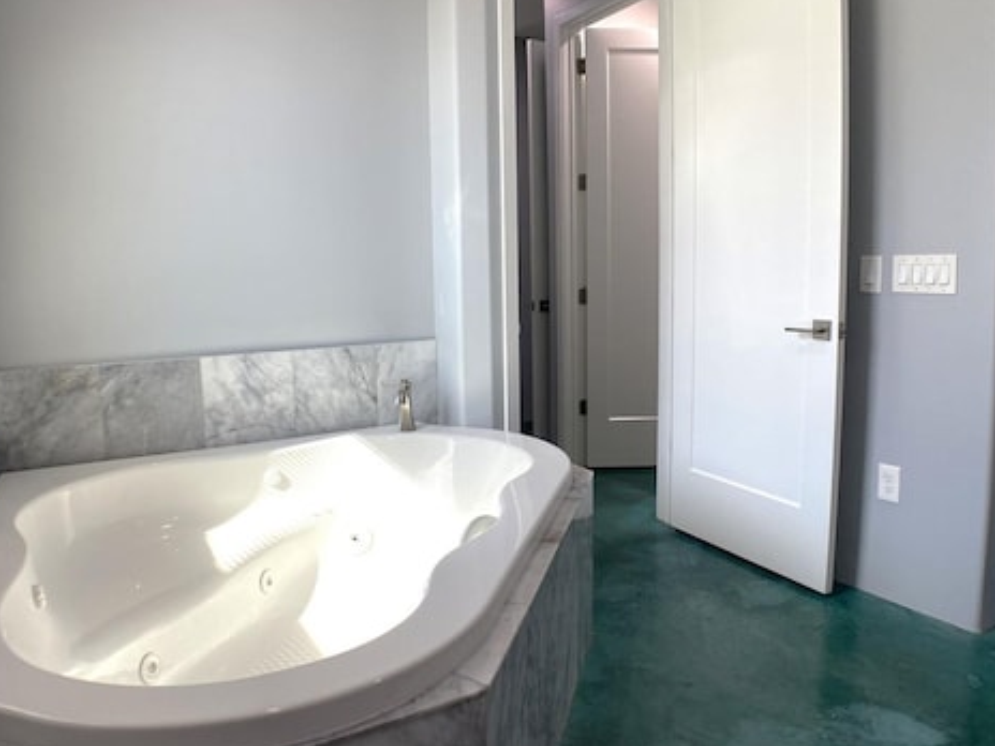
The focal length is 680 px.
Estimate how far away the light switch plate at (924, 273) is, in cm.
190.8
